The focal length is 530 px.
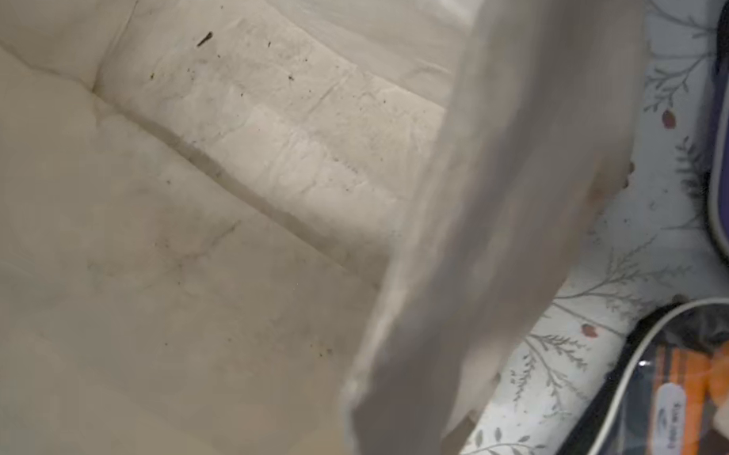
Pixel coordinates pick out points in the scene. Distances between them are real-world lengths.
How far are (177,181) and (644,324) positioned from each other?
0.838 ft

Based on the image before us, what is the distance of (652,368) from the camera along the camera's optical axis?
237 millimetres

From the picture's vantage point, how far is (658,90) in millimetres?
305

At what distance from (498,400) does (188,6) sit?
281 millimetres

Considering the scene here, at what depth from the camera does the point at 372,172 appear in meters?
0.306

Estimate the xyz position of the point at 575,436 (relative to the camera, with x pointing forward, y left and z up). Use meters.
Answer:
(0.238, -0.097, -0.090)

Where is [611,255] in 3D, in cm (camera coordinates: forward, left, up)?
(28.2, -12.7, -1.5)

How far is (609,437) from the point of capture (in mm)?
233

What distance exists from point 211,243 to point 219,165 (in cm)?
4.9

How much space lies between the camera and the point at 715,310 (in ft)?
0.779

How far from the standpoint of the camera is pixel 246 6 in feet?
1.125

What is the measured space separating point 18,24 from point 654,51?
12.85 inches

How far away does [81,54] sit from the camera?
31.0 cm

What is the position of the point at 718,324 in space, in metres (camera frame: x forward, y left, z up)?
(0.235, -0.153, -0.040)

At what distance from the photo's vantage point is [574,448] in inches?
9.21

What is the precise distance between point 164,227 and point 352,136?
4.52 inches

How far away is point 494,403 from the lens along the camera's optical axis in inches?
10.65
